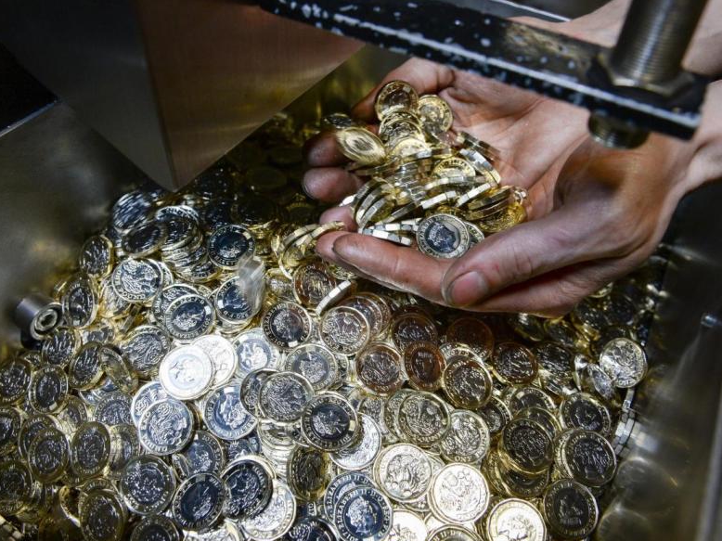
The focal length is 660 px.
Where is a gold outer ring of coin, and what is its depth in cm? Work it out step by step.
Position in the image: (384, 360)
Endpoints: (367, 345), (393, 392)
Size in pixels = √((393 - 367)² + (392 - 345)²) = 54 px
True size ≈ 2.3 cm
Distance from the camera = focal length × true size / size in pixels = 660 × 2.3 / 54 = 28.1 cm
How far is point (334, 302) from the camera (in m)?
0.298
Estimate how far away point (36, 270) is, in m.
0.297
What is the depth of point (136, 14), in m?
0.150
